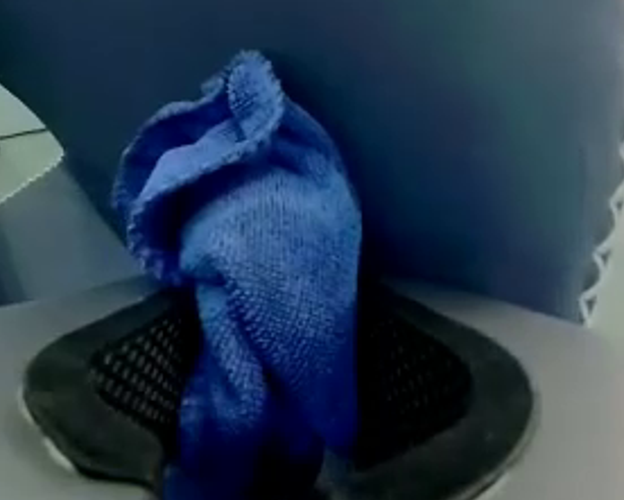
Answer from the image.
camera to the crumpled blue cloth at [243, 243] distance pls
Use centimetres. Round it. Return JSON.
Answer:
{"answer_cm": 8}
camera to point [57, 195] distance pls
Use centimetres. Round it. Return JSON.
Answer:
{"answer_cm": 35}
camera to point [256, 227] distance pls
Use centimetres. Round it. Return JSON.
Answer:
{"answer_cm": 8}
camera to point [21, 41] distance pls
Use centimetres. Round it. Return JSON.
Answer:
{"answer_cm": 15}
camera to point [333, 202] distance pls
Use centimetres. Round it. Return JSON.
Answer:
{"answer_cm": 8}
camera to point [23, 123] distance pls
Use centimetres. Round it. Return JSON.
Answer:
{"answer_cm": 79}
